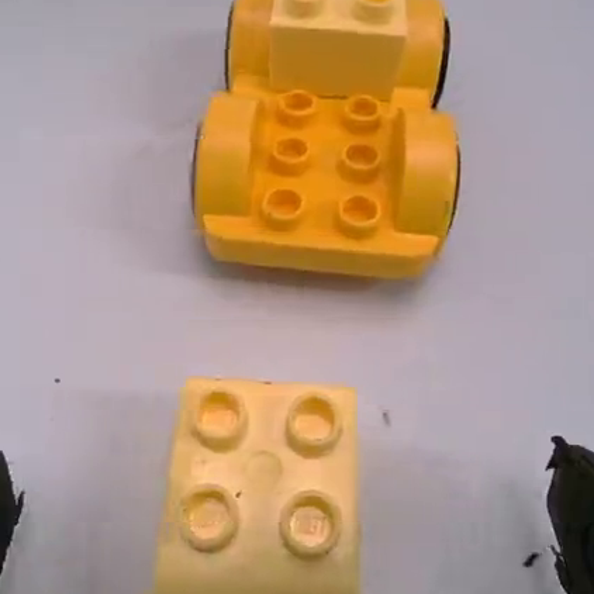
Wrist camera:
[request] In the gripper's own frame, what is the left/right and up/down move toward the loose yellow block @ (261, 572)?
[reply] 0.003 m left and 0.005 m down.
